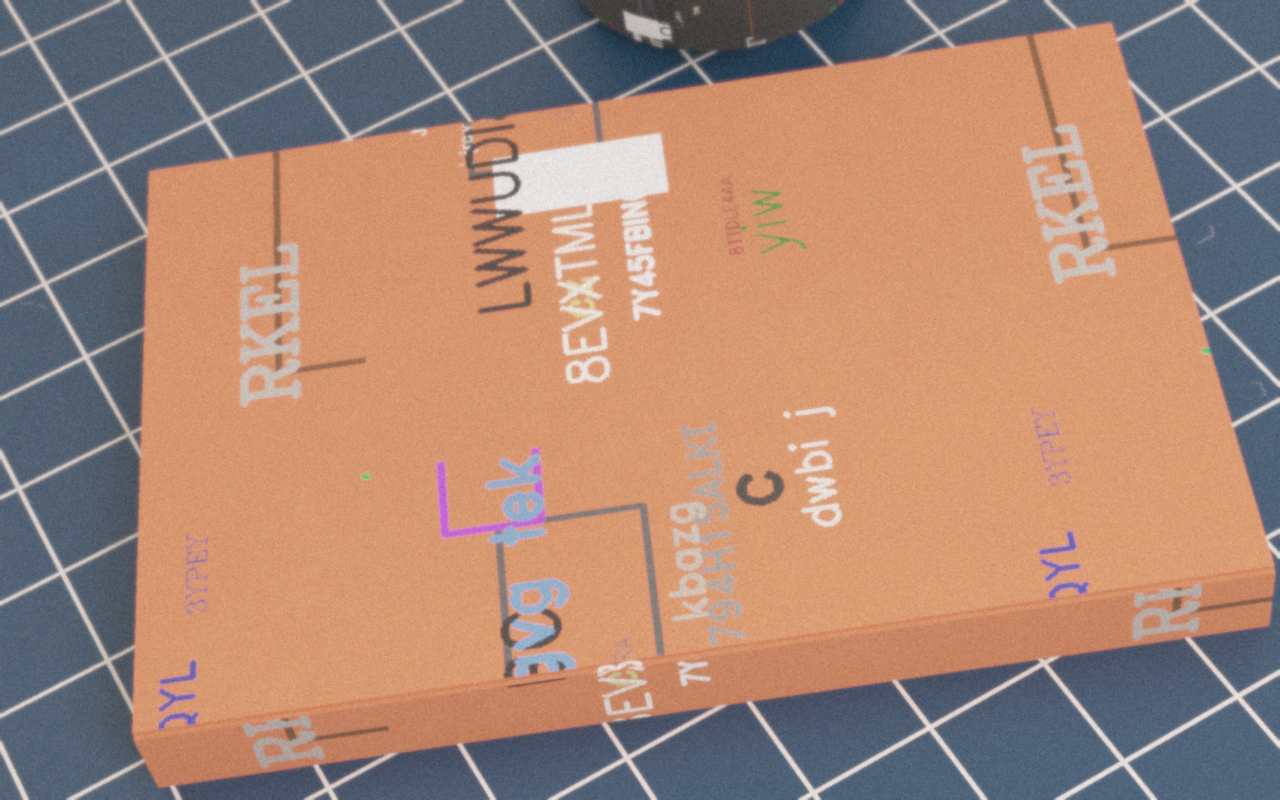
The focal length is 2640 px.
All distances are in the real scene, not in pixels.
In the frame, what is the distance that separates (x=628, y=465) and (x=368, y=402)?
0.188 ft

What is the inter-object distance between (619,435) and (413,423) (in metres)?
0.043

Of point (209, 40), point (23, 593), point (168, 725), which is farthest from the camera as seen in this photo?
point (209, 40)

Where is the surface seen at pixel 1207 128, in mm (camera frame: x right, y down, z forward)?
(125, -60, 583)

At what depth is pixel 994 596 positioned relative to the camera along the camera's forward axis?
0.492 metres

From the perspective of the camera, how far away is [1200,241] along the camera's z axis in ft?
1.847

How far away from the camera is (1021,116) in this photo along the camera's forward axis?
566 mm

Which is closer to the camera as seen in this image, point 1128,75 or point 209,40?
point 1128,75

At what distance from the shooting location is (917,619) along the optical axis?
49.1cm

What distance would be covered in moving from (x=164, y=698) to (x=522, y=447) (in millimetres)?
86

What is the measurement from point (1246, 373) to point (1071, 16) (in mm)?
111

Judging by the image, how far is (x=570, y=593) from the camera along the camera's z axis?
50.4cm

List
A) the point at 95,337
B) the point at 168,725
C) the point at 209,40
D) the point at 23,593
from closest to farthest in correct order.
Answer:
the point at 168,725 < the point at 23,593 < the point at 95,337 < the point at 209,40

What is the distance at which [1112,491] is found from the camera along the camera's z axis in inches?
19.81

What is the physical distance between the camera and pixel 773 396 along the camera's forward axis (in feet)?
1.729

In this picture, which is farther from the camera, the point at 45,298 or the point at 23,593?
the point at 45,298

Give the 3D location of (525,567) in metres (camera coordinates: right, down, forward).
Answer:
(-0.022, 0.032, 0.509)

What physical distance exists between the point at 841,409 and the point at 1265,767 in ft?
0.350

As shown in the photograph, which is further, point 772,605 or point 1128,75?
point 1128,75

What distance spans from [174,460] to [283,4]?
154 mm

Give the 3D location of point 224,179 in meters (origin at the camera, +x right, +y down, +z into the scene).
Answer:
(-0.092, -0.049, 0.583)

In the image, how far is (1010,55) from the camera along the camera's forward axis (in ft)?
1.894

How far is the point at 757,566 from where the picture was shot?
0.502m
